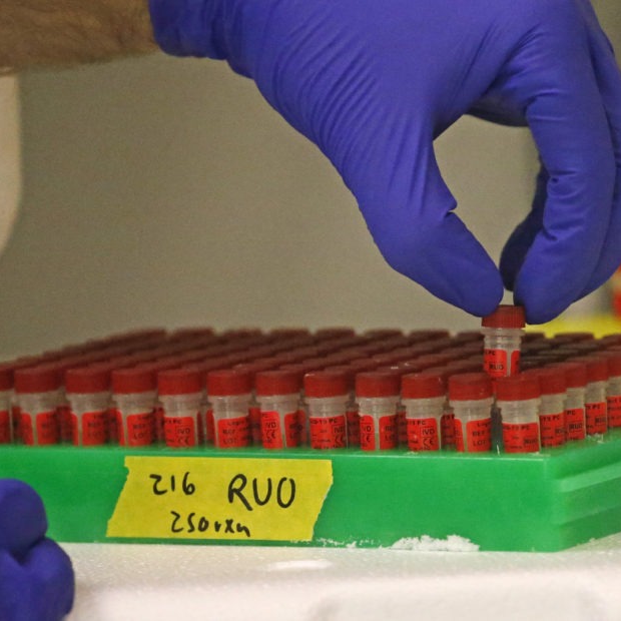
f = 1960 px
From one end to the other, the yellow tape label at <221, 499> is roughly 0.068 meters.
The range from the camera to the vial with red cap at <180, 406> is 0.641 meters.
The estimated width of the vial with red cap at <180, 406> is 0.012 meters.
